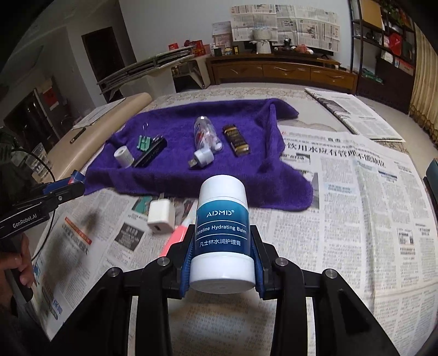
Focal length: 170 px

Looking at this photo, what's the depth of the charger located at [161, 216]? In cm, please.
17
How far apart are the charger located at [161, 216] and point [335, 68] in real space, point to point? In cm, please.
227
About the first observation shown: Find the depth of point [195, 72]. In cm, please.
174
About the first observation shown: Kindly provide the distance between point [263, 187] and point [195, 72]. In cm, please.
217
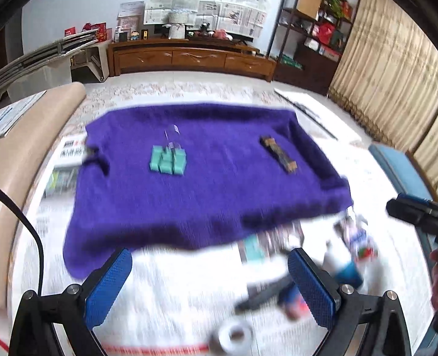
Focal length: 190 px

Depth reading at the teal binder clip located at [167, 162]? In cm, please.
22
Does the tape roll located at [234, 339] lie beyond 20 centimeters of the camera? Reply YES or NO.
NO
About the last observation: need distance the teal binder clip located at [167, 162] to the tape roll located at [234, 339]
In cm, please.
20
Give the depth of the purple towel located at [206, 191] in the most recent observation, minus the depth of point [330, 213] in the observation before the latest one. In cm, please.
5
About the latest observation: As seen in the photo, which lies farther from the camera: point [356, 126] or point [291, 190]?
point [356, 126]
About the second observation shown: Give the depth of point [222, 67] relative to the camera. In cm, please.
181
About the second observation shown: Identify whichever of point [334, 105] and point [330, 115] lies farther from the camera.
point [334, 105]
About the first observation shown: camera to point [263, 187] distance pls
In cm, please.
17
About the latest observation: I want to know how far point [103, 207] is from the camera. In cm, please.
15
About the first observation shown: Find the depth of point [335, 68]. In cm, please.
127
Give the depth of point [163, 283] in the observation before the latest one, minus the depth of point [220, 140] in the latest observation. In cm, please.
-22
